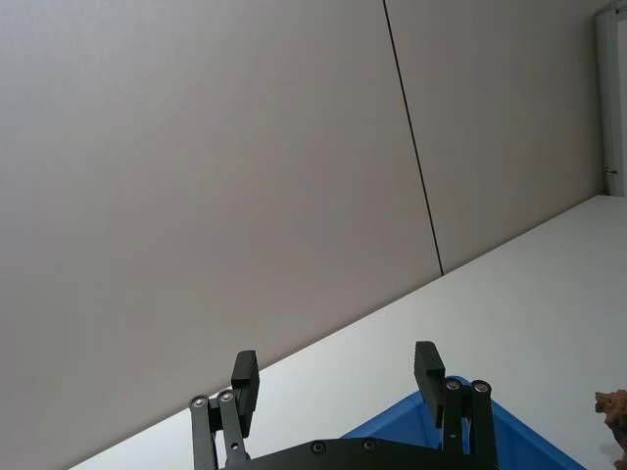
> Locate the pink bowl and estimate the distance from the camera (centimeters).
no pink bowl in this image
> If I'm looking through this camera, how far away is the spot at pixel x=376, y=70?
57.7 centimeters
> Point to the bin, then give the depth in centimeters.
x=392, y=427, 33.6 centimeters
